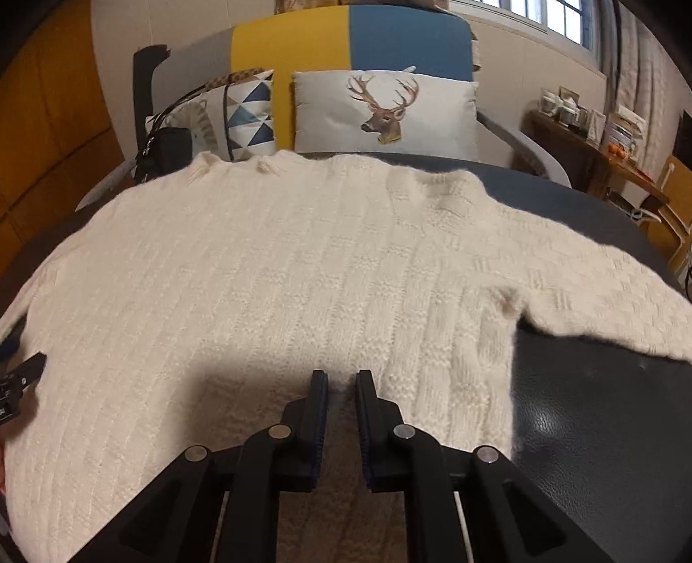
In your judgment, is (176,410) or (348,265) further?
(348,265)

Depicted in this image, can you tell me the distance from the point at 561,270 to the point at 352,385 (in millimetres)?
176

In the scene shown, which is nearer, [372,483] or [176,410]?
[372,483]

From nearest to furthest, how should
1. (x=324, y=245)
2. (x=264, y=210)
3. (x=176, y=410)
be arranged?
1. (x=176, y=410)
2. (x=324, y=245)
3. (x=264, y=210)

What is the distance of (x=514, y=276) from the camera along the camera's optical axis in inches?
6.23

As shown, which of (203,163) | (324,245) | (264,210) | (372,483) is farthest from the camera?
(203,163)

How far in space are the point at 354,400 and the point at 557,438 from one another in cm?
10.9

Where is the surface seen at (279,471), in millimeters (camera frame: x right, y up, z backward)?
(-19, -52, -61)

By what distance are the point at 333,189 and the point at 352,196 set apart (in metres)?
0.020

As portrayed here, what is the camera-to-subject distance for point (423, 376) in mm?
117

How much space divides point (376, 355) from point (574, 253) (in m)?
0.197

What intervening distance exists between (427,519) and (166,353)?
0.498ft

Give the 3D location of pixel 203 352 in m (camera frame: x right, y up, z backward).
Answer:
(-0.078, -0.037, -0.131)

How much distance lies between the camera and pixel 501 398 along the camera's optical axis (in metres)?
0.105

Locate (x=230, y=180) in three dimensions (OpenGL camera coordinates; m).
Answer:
(-0.122, 0.111, -0.263)

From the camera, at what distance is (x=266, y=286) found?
0.162 metres

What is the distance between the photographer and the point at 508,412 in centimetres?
10.1

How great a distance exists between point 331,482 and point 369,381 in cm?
4.6

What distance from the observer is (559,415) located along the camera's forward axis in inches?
3.85

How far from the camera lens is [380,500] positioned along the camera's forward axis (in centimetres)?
8.2

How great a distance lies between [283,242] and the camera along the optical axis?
190 mm

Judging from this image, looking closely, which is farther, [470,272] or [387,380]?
[470,272]

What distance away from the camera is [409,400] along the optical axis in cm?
11.0
